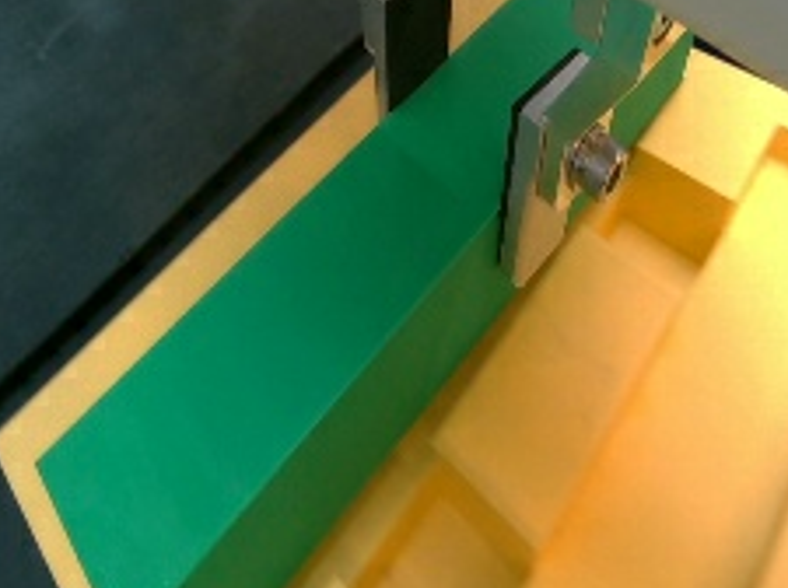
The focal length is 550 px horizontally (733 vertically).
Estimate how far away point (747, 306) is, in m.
0.16
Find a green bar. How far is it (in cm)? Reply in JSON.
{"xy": [201, 484], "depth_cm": 10.0}
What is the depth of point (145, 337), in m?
0.17
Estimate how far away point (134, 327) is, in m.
0.17
